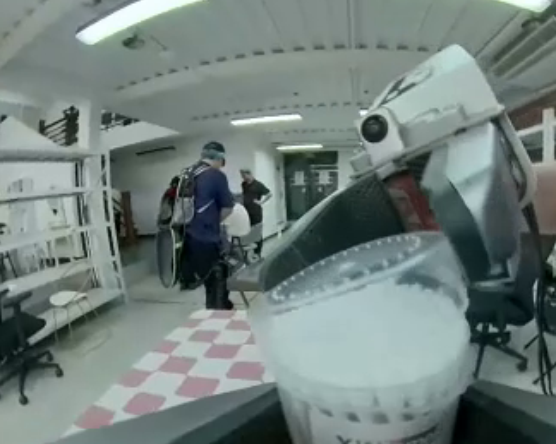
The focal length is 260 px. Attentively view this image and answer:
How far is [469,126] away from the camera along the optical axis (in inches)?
4.19

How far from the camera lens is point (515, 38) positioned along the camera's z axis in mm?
1774

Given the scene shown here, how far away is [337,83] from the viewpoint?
3.99 m

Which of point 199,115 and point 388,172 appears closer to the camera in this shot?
point 388,172

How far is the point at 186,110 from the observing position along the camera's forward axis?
16.135 feet

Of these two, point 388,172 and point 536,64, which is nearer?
point 388,172

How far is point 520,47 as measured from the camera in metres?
1.68

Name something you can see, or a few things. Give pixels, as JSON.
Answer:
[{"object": "lid", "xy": [349, 276]}]

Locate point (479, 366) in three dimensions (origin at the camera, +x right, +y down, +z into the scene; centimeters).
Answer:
(125.9, 94.9, 117.3)

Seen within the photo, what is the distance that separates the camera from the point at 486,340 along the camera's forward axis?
1270 millimetres

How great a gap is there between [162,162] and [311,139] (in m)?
3.38

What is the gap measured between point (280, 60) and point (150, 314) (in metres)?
3.42

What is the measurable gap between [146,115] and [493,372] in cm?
608.5

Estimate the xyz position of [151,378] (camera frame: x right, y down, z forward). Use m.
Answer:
(-0.306, 0.331, 0.538)

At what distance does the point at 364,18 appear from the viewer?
226.3 centimetres

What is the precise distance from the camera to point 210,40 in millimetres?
2856

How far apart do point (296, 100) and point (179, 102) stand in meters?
2.04

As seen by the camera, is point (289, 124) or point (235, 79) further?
point (289, 124)
